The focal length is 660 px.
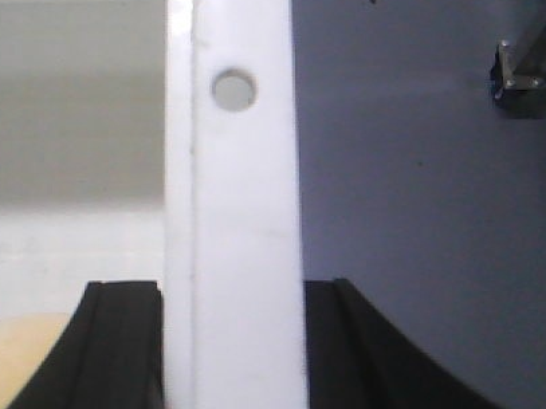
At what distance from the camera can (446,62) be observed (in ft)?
4.248

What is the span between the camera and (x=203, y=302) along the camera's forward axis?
86 mm

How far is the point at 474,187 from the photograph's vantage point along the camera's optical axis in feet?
4.011

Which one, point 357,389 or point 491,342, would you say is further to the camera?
point 491,342

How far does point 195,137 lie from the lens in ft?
0.304

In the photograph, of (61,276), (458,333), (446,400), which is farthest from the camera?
(458,333)

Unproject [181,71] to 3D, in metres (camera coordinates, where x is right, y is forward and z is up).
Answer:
(-0.013, 0.095, 0.019)

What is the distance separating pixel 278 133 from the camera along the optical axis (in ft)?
0.308

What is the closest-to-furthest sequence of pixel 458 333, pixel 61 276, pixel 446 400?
pixel 446 400
pixel 61 276
pixel 458 333

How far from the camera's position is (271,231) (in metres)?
0.090

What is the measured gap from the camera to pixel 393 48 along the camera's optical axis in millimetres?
1288

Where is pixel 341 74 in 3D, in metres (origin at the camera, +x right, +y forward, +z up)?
(0.130, 1.266, 0.249)

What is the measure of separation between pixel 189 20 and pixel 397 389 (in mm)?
58

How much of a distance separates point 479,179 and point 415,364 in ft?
3.931

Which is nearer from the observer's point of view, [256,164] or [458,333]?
[256,164]

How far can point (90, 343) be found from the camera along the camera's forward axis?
92 millimetres

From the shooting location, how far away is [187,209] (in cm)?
9.0

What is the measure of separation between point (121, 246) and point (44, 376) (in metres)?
0.221

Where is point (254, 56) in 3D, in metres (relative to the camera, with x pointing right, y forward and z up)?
(-0.003, 0.097, 0.022)

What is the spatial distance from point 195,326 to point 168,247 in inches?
0.44
